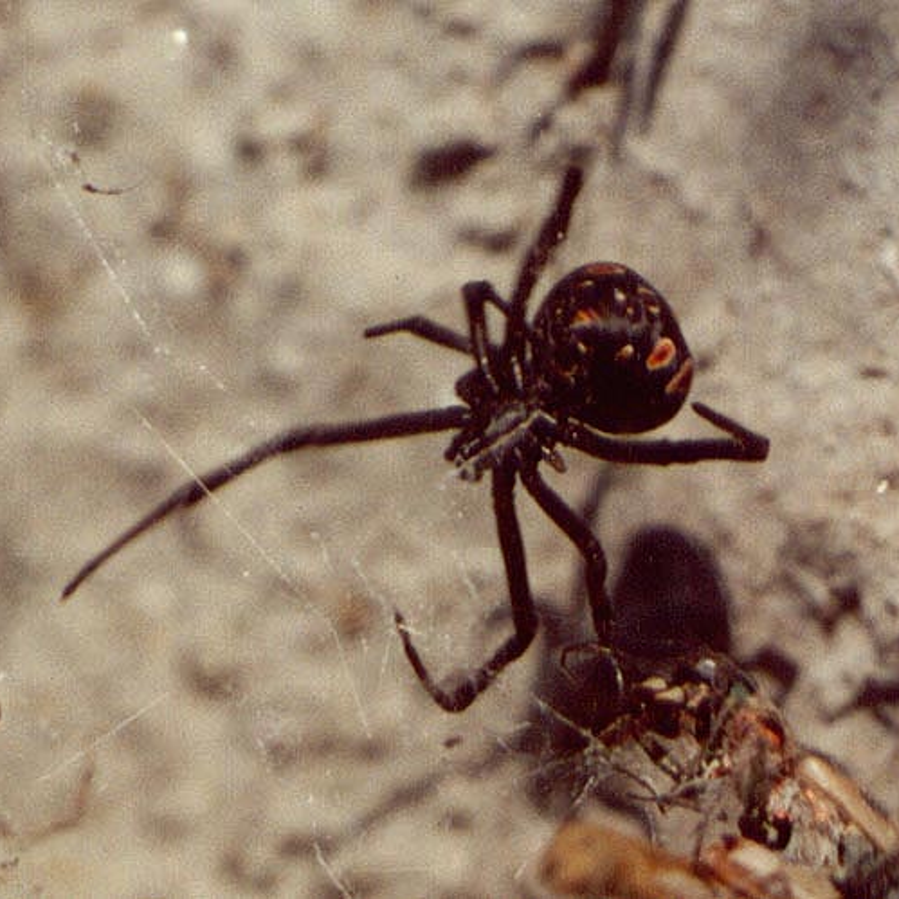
Distance of the black widow spider at (x=528, y=415) from the lens, in inches? Number only. 3.6
Could you estimate how far the point at (x=876, y=110) is from the camera, in inches? Number only. 3.6
From this vantage point, how far off is the point at (x=786, y=60), in inches? Number only. 3.6
Estimate the camera's range to the point at (x=36, y=532). Answer in inches. Number only. 3.4
What depth would a depth sensor at the camera report for the point at (x=631, y=31), in inches? Number only. 3.5
How far are the point at (x=786, y=60) and the black widow spider at (x=528, y=415) from each other, in inches? Number only. 0.8
